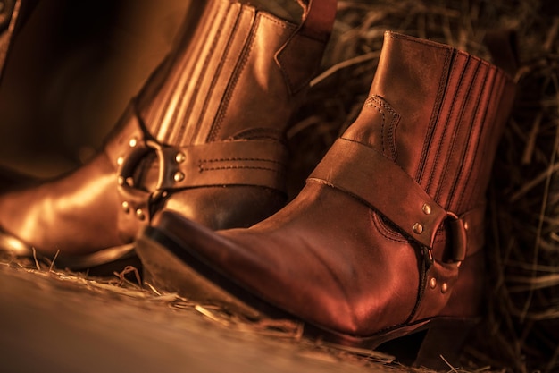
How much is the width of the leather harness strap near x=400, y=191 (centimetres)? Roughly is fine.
3 cm.
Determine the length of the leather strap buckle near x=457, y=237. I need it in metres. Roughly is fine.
0.04 m.
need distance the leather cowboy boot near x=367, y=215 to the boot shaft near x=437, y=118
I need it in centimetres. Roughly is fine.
9 cm.
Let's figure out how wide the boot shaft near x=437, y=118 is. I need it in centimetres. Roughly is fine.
11 cm.
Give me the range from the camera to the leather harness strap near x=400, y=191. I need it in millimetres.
739 mm.
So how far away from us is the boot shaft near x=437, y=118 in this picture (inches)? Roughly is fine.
30 in.
